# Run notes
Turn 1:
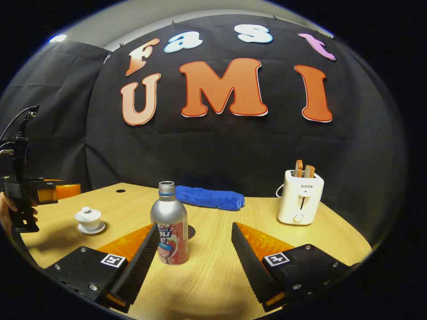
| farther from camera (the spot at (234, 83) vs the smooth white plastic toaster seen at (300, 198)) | the spot at (234, 83) |
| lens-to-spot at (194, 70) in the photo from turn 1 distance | 0.435 metres |
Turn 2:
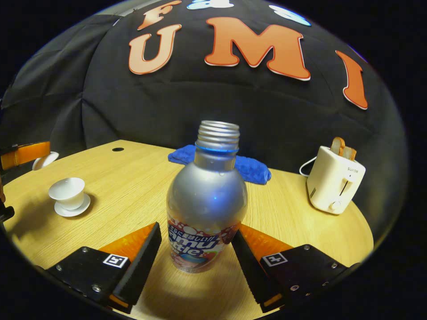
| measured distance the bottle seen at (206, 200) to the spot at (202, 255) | 0.068 metres |
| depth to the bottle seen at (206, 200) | 0.074 metres |
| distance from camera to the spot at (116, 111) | 0.430 metres |
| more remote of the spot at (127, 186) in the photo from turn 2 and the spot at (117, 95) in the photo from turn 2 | the spot at (117, 95) in the photo from turn 2 |
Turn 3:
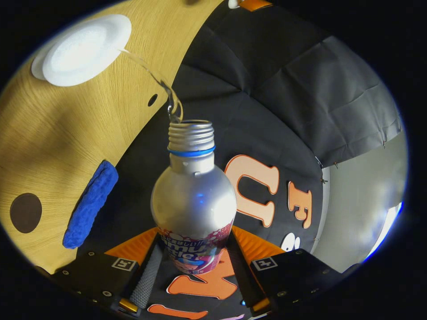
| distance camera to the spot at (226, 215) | 0.085 metres |
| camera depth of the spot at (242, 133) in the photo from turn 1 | 0.498 metres |
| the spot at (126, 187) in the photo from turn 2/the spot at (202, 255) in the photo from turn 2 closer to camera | the spot at (202, 255) in the photo from turn 2 |
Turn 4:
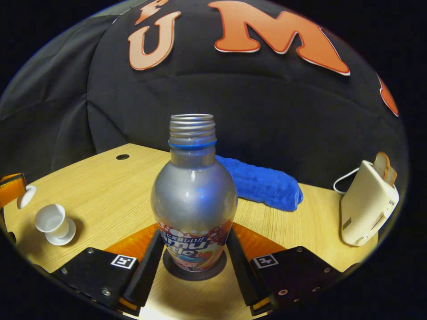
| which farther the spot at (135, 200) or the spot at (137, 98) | the spot at (137, 98) |
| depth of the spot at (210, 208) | 0.075 metres |
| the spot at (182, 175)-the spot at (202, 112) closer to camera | the spot at (182, 175) |
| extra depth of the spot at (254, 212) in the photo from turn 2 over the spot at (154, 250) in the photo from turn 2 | 0.178 metres |
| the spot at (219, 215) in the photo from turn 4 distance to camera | 0.078 metres |
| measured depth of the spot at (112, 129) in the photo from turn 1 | 0.528 metres |
